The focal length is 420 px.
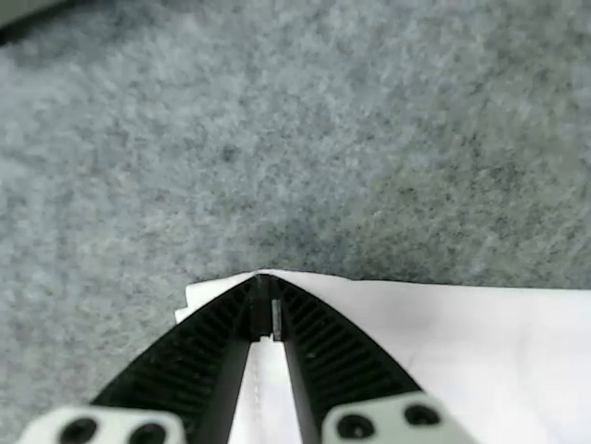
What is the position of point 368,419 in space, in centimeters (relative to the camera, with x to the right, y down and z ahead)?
(1.5, 3.5, 7.3)

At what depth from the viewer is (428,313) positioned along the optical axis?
12.3 centimetres

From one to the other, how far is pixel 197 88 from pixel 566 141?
0.096 m

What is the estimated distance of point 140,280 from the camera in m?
0.118

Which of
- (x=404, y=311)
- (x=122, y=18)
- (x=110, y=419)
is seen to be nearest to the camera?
(x=110, y=419)

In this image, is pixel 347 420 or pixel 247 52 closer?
pixel 347 420

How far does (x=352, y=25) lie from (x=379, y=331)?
0.084m

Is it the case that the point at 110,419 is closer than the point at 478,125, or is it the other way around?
the point at 110,419

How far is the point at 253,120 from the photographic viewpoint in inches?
4.19

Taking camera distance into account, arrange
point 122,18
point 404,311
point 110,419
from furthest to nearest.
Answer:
point 404,311
point 122,18
point 110,419

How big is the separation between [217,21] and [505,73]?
0.235ft

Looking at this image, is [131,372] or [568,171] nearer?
[131,372]

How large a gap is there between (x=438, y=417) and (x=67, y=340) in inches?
4.05

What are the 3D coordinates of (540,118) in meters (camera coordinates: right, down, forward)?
(0.066, -0.025, 0.108)

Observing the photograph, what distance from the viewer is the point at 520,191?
0.114 metres

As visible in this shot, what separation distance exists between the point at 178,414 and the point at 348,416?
3.1 centimetres

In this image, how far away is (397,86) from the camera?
0.105m

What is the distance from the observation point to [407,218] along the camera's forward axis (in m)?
0.115

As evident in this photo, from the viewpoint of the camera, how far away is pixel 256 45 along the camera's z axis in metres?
0.101

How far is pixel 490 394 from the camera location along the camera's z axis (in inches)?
5.07

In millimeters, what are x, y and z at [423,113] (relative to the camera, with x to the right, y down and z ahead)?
(35, -26, 107)

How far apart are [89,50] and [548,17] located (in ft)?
0.362

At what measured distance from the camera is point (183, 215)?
113 mm
